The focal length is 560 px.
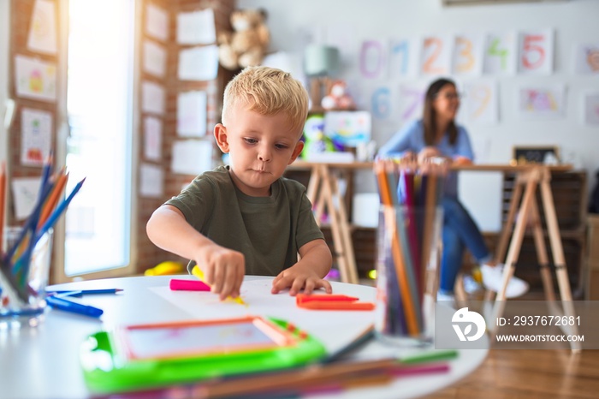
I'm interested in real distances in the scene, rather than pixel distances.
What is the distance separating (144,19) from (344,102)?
1432mm

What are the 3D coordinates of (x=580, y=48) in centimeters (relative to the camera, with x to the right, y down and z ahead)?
(190, -102, 380)

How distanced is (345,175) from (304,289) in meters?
3.32

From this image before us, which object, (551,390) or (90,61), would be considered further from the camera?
(90,61)

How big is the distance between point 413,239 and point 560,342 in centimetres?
219

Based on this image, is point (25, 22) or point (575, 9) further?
point (575, 9)

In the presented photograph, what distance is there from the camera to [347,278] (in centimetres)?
287

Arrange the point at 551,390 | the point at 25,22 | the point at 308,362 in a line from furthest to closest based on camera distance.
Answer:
the point at 25,22
the point at 551,390
the point at 308,362

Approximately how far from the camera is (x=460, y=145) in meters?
2.94

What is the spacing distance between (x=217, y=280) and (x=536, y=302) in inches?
127

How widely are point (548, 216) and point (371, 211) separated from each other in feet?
5.76

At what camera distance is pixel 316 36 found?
4207mm

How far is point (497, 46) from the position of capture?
3.92 m

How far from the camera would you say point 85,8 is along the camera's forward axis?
127 inches

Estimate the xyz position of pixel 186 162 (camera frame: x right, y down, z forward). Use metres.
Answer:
(-0.78, -0.26, 3.89)

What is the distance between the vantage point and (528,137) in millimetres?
3883

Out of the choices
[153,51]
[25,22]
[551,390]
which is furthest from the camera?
[153,51]

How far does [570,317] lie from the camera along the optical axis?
229 centimetres

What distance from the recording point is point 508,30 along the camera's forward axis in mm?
3912

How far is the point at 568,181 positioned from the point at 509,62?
2.97ft

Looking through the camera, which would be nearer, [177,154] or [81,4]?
[81,4]

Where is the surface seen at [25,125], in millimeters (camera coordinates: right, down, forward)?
(-1299, -351, 2666)

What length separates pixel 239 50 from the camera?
389 centimetres
